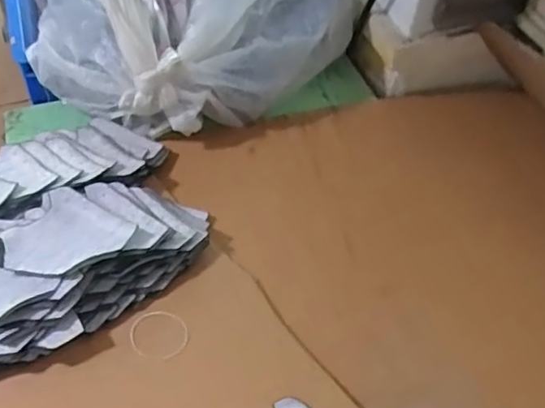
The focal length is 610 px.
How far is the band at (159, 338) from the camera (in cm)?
63.1
